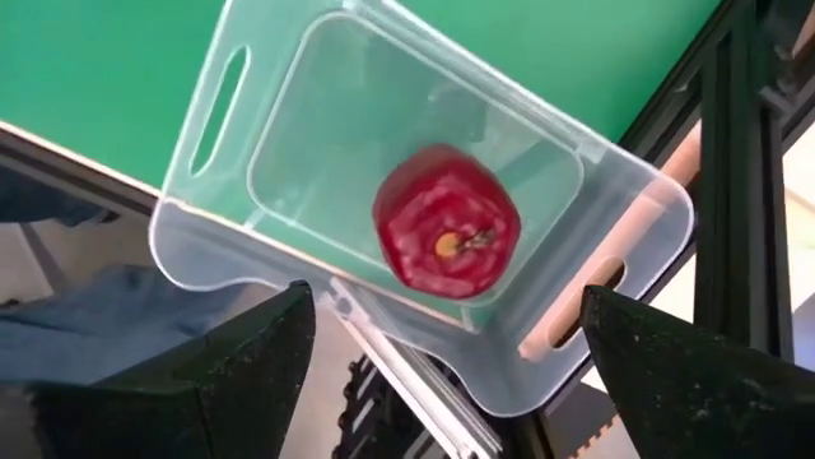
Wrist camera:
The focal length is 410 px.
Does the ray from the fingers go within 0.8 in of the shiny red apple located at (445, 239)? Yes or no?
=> yes
